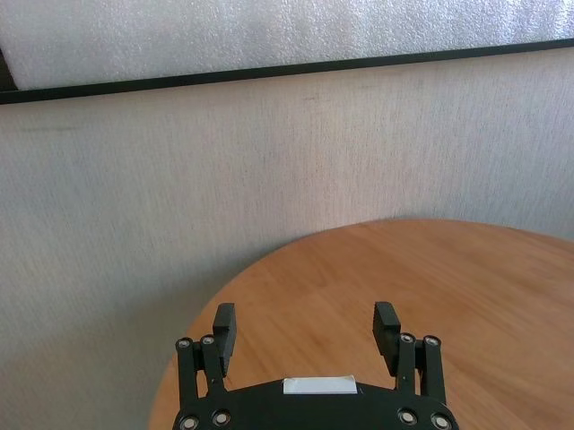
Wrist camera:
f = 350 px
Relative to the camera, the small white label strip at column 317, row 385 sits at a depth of 10.7 centimeters.
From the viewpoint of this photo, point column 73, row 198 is 43.7 centimeters away.
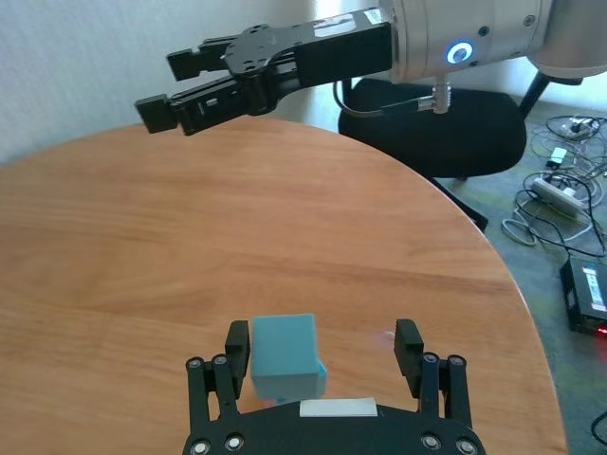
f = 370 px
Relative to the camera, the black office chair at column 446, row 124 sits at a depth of 98.9 centimeters.
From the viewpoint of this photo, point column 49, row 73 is 46.5 centimeters away.
